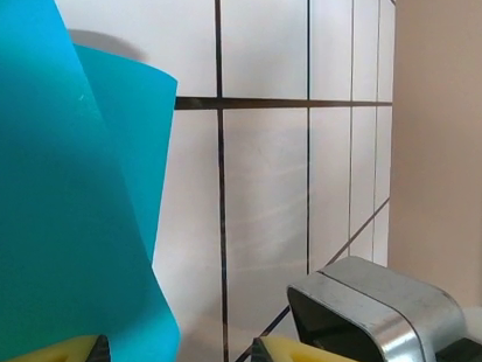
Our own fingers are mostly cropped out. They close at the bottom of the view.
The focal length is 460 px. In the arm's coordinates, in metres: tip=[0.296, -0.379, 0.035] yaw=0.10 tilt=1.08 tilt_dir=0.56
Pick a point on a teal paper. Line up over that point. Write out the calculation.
Teal paper: at (37, 262)
Going straight down, the gripper lands at: (132, 344)
Offset right in the picture ≈ -0.022 m
Offset up in the picture ≈ 0.022 m
Picture right, in the arm's axes = (cos(yaw), sin(yaw)) = (cos(0.10), sin(0.10)) = (0.995, 0.100)
Picture up, in the arm's axes = (-sin(yaw), cos(yaw)) = (-0.100, 0.995)
Move = offset right × picture right + offset up × picture up = -0.022 × (0.995, 0.100) + 0.022 × (-0.100, 0.995) = (-0.024, 0.020) m
Target = tip + move = (0.296, -0.379) + (-0.024, 0.020) = (0.272, -0.359) m
Length of the move = √((-0.024)² + 0.020²) = 0.031 m
Already lined up (within 0.02 m)? 0.031 ≥ 0.02, so no
